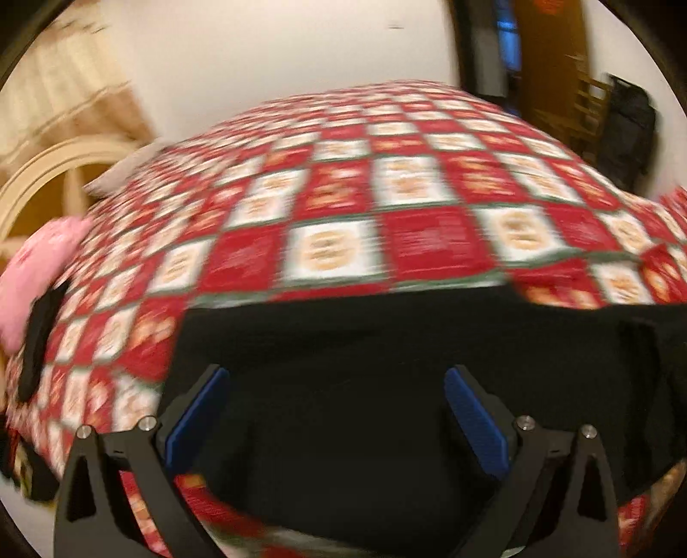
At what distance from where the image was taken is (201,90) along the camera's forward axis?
1507 millimetres

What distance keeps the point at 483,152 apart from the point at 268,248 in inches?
13.80

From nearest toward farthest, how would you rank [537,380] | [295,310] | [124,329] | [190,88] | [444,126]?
[537,380] → [295,310] → [124,329] → [444,126] → [190,88]

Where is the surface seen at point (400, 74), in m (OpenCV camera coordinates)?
(0.560, -1.879, 1.635)

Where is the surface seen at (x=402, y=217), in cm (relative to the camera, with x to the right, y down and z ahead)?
(6.8, -7.7, 25.5)

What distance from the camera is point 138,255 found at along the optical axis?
362 millimetres

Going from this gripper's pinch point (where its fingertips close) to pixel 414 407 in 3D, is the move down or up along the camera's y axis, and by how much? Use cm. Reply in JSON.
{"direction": "down", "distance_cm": 2.7}

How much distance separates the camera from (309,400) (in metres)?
0.144

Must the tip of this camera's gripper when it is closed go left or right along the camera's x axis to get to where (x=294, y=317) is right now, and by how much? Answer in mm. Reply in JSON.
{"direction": "left", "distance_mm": 27}

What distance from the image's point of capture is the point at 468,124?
411 millimetres

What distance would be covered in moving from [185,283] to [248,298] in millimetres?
99

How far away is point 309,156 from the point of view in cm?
40.9

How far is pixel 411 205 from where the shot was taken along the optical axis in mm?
266

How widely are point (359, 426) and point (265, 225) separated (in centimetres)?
24.5

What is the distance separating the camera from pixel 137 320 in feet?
0.809

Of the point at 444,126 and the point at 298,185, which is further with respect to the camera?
the point at 444,126

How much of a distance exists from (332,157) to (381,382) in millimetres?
366

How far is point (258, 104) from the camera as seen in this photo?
1730mm

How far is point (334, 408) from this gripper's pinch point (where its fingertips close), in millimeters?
31

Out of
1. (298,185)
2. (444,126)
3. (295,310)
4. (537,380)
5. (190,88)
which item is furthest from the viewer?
(190,88)

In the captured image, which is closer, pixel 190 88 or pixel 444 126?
pixel 444 126

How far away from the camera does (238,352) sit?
0.550 ft

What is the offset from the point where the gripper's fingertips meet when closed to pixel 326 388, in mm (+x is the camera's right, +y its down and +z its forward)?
(-5, 21, 16)

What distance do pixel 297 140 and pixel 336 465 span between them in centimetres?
55.3

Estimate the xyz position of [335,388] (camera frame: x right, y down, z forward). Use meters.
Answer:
(0.000, 0.055, 0.146)

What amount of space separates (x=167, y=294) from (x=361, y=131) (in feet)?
1.485

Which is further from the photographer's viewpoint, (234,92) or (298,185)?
(234,92)
